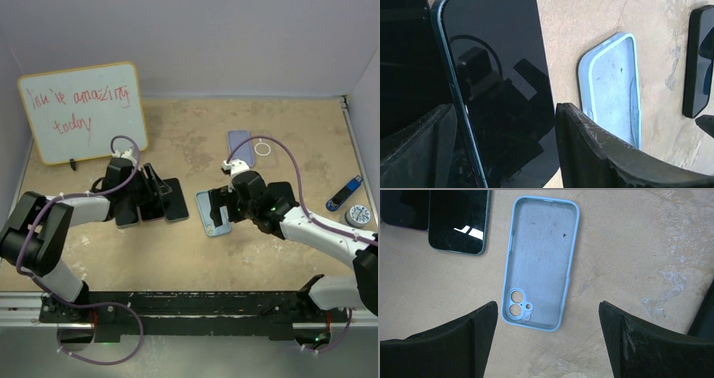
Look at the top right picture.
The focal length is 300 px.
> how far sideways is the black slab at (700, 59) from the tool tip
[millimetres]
right: 242 mm
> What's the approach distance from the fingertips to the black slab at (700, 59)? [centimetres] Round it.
18 cm
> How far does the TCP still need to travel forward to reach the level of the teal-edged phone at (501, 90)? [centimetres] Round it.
2 cm
